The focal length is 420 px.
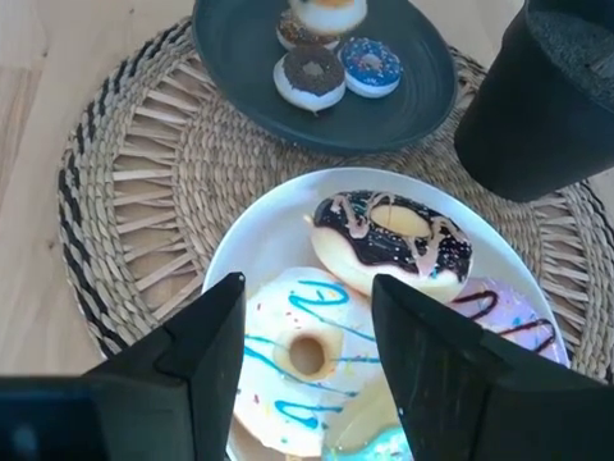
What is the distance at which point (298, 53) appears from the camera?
287mm

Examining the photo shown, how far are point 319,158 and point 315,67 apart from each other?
62 millimetres

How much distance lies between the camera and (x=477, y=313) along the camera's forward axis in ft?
0.71

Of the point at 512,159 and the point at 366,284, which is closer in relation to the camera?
the point at 366,284

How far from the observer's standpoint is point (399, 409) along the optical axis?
0.10 metres

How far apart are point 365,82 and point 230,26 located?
10.4cm

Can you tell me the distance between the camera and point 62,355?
191mm

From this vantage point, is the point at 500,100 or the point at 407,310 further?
the point at 500,100

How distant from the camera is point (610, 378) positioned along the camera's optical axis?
0.865ft

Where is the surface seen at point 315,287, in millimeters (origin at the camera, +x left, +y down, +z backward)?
(-4, 27, -198)

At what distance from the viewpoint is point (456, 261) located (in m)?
0.20

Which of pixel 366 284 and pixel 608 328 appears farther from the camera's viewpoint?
pixel 608 328

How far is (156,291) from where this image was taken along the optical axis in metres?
0.21

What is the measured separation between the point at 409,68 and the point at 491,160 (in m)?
0.10

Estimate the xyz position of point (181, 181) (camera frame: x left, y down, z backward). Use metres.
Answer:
(0.076, -0.030, -0.247)

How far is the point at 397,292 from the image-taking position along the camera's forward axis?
0.10 meters

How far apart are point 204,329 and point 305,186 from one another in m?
0.17

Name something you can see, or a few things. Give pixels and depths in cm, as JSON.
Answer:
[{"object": "chocolate-iced donut", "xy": [390, 241], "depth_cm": 19.1}, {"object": "white plate", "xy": [243, 261], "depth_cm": 21.8}]
